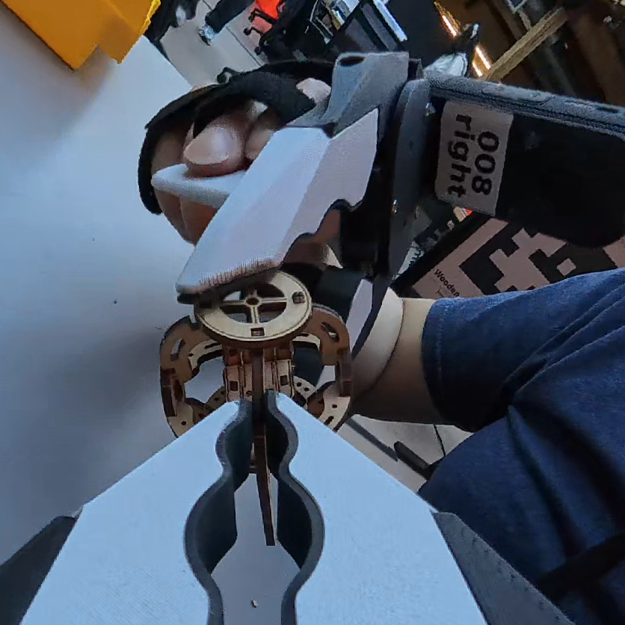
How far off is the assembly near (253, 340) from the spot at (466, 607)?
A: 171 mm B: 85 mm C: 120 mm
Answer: B
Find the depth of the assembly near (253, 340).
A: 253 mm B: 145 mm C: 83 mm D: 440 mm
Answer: B
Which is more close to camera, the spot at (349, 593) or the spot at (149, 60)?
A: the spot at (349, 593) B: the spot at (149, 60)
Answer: A
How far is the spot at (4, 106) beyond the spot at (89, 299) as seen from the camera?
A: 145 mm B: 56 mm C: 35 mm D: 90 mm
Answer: B
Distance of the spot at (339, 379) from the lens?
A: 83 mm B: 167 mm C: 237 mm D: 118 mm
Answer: B
